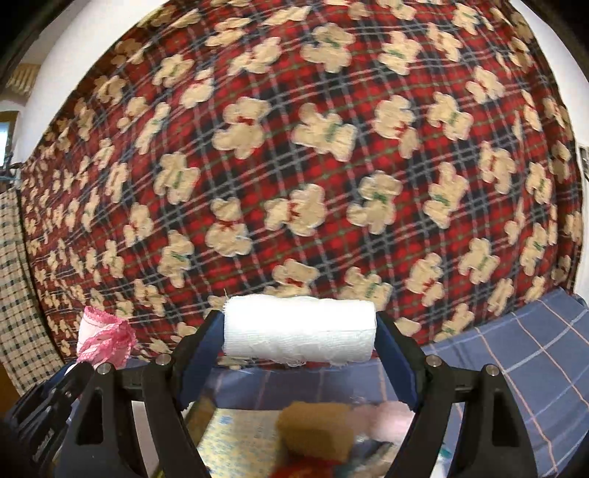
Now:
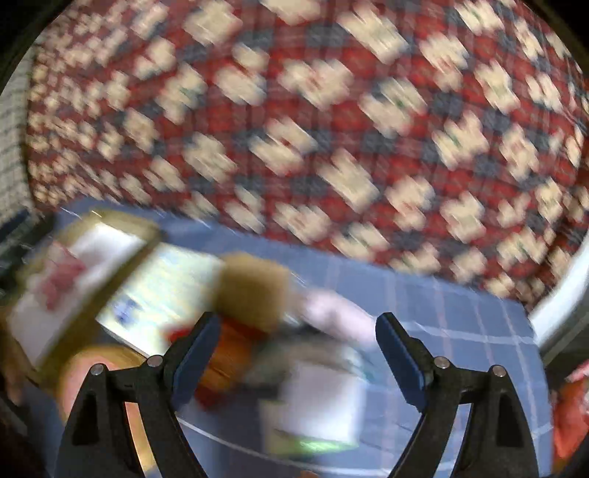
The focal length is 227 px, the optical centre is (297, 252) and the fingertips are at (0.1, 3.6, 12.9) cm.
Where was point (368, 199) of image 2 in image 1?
[386, 296]
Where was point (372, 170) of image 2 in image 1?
[378, 270]
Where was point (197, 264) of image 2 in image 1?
[255, 422]
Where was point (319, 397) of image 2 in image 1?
out of view
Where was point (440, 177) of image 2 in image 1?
[443, 242]
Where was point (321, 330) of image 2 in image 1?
[390, 441]
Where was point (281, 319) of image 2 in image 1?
[352, 445]
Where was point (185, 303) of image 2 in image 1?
[255, 459]
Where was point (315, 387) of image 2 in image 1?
out of view
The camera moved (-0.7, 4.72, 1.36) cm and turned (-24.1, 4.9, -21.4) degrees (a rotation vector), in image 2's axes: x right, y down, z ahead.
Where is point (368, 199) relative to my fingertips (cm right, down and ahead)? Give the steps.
Same point in image 1: (386, 296)
Lens distortion: too large to triangulate
Estimated depth ≈ 29.7 cm
Right of the camera ≈ 9.9 cm
Down from the camera ≈ -7.5 cm
From the fingertips = (right, down, depth) - fingertips = (9.9, -7.5, 29.7) - (0.1, 3.6, 12.9) = (9.8, -11.1, 16.8) cm
Between the fingers? no
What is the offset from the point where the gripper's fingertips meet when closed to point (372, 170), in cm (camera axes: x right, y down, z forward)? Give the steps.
Same point in image 1: (378, 270)
Lens distortion: too large to triangulate
Estimated depth ≈ 27.1 cm
Right of the camera ≈ 9.9 cm
Down from the camera ≈ -10.8 cm
From the fingertips = (right, down, depth) - fingertips = (9.9, -10.8, 27.1) - (0.1, 3.6, 12.9) = (9.8, -14.4, 14.2) cm
Between the fingers? no
